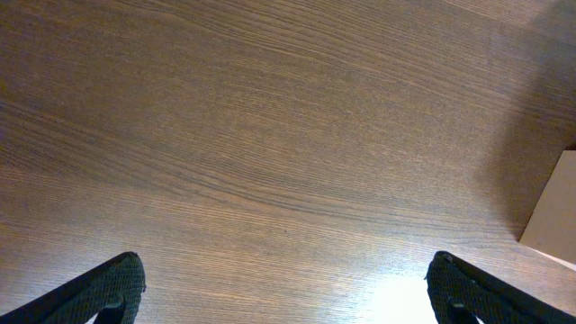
The cardboard box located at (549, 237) lies to the gripper's right.
Depth-wise, along the approach, the cardboard box lies in front of the fingers by 0.209 m.
